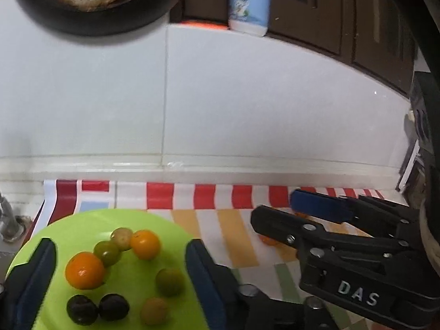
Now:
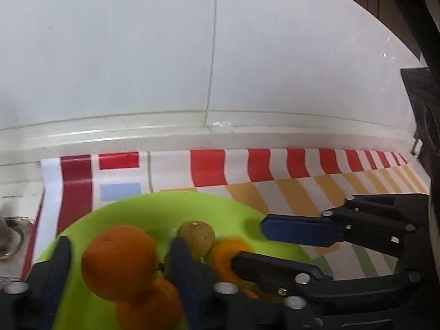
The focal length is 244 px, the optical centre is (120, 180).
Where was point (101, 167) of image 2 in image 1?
[83, 189]
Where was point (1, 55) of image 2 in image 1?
[22, 107]
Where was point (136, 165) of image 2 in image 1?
[107, 190]
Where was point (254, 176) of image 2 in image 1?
[198, 204]
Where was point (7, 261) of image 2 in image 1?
[11, 244]
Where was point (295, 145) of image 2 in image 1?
[243, 182]
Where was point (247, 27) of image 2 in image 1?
[193, 91]
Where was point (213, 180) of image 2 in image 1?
[162, 205]
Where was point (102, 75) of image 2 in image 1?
[87, 127]
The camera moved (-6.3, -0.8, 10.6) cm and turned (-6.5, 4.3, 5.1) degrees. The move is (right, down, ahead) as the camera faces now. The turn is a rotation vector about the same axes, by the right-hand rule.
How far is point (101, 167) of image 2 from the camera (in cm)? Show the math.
Same point in image 1: (83, 189)
Lens distortion: small
Corrected for the turn = (83, 189) rotated by (6.5, -4.3, -5.1) degrees = (64, 165)
Shift in x = 64 - 101 = -37 px
Pixels from centre = 64 - 120 = -56 px
Depth = (focal length × move right - pixels from centre × move ahead) / shift = (244 × (-6.3) - (-56) × 10.6) / (-37) = (-1537.2 - (-593.6)) / (-37) = -943.6 / (-37) = 25.5 cm
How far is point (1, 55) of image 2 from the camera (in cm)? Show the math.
Same point in image 1: (22, 107)
Lens distortion: too large to triangulate
Depth by eye ≈ 18.7 cm
